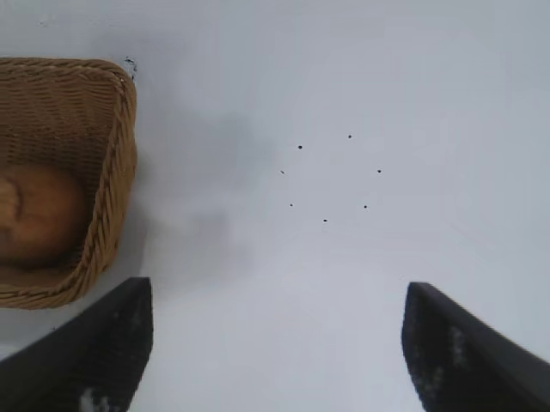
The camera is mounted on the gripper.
Point (224, 396) — depth? 33.4 cm.
What's the depth to point (50, 177)? 35.2 cm.
How far from the camera would you say point (259, 214) is? 37.6 cm.
Order point (454, 378) and point (521, 277) by distance to the camera: which is closest? Point (454, 378).
camera to point (386, 318) distance pls 34.5 cm.
Point (427, 137) is how far from the camera? 38.9 cm.
I'd like to know the distance between point (386, 318) and point (50, 177). 28.7 cm.
dist point (521, 277) to point (454, 378)? 30.1 cm.
